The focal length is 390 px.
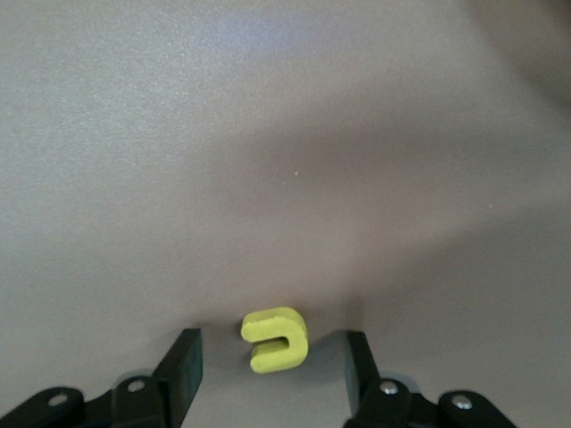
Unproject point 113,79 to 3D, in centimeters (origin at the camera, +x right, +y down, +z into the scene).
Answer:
(-6.0, -4.7, 13.7)

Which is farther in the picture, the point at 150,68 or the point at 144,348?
the point at 144,348

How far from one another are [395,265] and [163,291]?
0.091 metres

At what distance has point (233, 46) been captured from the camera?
13.3 centimetres

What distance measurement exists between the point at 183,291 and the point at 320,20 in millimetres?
112

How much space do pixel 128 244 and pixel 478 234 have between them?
0.133m

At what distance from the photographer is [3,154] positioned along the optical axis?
0.146m

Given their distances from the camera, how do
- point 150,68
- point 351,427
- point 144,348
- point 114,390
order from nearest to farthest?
point 351,427
point 114,390
point 150,68
point 144,348

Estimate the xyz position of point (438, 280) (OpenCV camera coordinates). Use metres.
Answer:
(0.059, 0.026, 0.148)

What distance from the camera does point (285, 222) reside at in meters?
0.146

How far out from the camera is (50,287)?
0.158 m

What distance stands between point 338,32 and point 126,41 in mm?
73

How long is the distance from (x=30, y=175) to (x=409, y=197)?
0.141 metres

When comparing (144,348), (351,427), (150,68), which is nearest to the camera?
(351,427)

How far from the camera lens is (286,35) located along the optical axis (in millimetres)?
131

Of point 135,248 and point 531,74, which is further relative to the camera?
point 135,248

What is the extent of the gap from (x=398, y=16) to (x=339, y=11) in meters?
0.020

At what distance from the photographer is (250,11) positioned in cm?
13.0

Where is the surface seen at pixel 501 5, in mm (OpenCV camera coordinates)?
(71, -69, 123)

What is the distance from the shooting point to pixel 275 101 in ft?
0.446

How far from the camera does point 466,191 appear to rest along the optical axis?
0.139 metres

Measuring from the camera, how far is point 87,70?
137mm

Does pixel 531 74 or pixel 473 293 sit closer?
pixel 531 74
